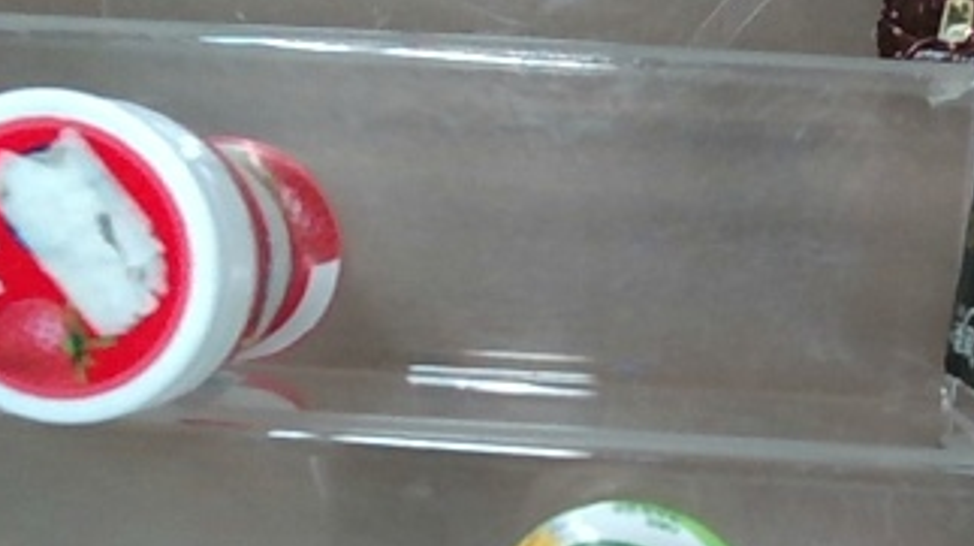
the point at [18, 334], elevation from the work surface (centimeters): 17.3
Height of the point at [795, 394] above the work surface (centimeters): 5.8
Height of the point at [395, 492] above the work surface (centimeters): 14.2
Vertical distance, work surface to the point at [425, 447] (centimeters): 14.3
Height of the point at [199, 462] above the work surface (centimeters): 14.3
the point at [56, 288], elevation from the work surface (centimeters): 17.3
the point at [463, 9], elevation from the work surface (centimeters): 0.0
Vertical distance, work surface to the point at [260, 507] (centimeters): 14.3
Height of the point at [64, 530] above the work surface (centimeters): 14.5
